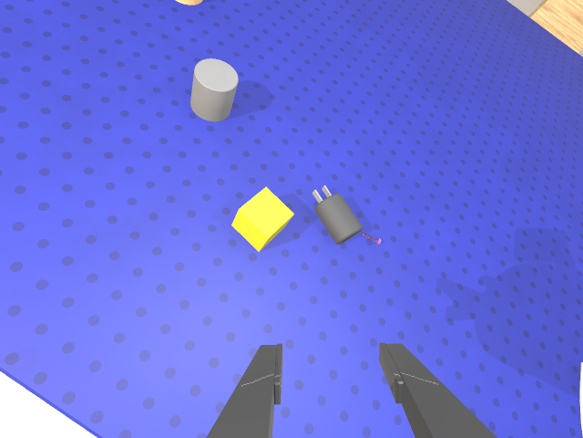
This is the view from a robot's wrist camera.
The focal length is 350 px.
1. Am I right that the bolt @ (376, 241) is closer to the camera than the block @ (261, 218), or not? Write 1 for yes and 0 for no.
0
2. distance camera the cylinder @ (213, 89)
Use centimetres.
Around 32.4 centimetres.
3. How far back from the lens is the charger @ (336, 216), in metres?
Depth: 0.331 metres.
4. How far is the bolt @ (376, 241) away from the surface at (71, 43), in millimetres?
Around 361 millimetres, point to point.
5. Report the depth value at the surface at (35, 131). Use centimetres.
Roughly 29.6 centimetres.
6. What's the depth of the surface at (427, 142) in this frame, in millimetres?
I'd estimate 463 millimetres.
